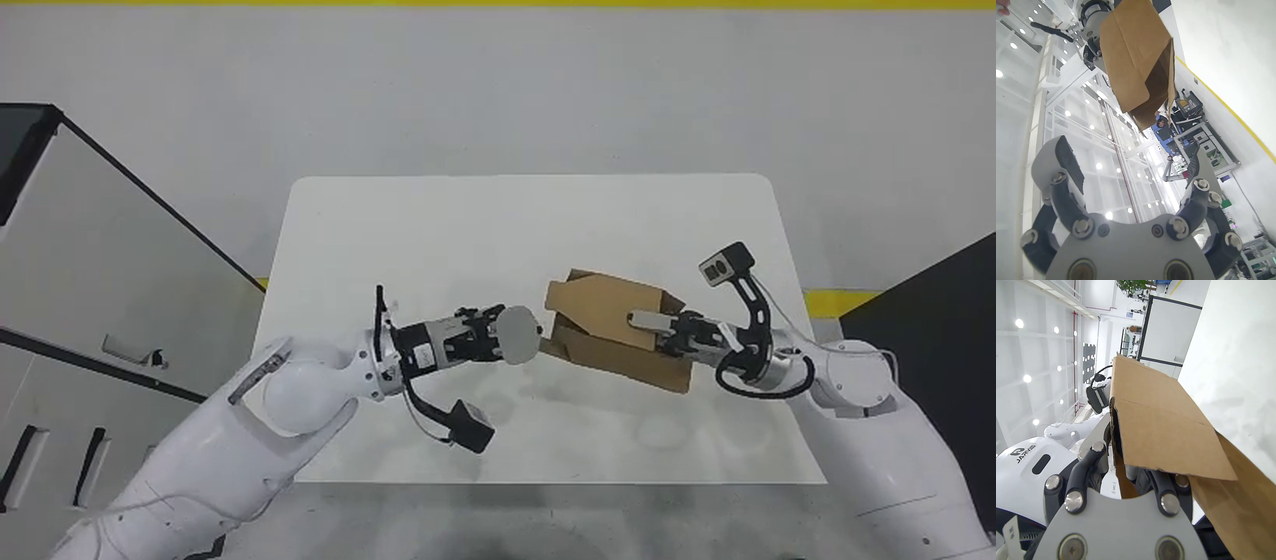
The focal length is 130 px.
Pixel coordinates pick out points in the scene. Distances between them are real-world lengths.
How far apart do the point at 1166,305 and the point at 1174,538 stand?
1.063 meters

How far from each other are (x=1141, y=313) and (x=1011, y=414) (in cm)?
654.2

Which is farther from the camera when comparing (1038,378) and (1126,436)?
(1038,378)

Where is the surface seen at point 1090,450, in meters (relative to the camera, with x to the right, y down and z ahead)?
(-0.031, 0.021, 0.085)

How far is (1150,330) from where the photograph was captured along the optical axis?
0.847 meters

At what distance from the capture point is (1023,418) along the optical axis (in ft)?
12.153

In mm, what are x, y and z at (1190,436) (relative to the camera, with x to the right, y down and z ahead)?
(42, 13, 104)

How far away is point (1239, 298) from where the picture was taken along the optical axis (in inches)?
12.70

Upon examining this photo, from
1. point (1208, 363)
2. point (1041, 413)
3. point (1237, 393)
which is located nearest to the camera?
point (1237, 393)

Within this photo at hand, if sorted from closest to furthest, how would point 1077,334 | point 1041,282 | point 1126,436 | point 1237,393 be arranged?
point 1126,436, point 1237,393, point 1041,282, point 1077,334

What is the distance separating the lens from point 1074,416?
6.510 m

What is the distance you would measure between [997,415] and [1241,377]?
4.636m

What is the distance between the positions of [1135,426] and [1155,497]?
4.4cm

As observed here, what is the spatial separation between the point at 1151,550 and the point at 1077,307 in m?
7.178

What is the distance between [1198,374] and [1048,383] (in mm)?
5439

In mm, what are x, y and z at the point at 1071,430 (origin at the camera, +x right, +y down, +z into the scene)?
(-311, 55, 592)

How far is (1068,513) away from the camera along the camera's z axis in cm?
5.3

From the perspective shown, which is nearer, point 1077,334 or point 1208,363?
point 1208,363

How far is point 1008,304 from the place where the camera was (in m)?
2.641

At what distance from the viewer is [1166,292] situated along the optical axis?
4318mm

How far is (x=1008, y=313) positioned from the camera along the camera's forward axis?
2.710 metres

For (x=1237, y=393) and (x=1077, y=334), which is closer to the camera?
(x=1237, y=393)

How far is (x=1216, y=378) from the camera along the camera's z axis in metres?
0.401
